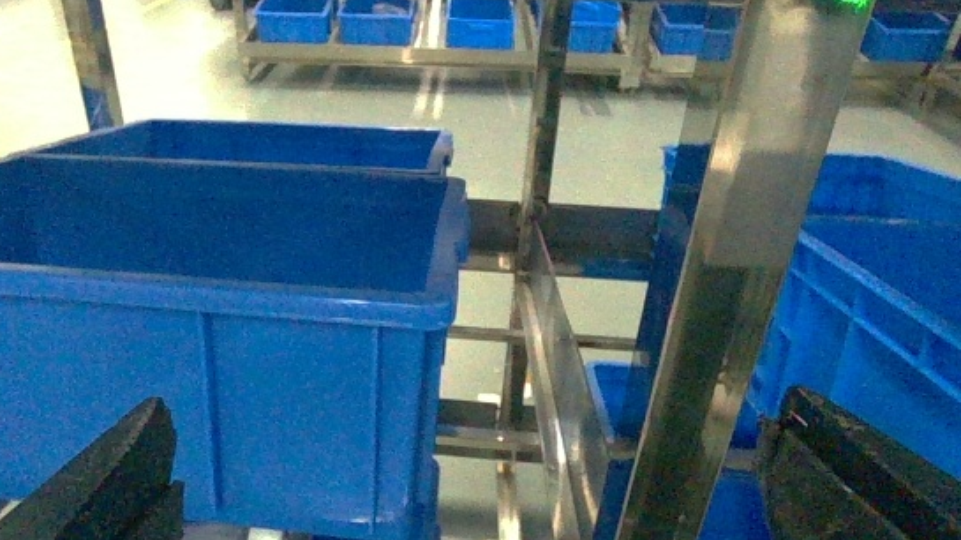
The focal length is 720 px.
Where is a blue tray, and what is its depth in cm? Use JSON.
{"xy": [217, 140], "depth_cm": 106.7}
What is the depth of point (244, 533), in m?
0.457
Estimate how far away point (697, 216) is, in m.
0.256
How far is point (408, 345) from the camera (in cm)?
39.1
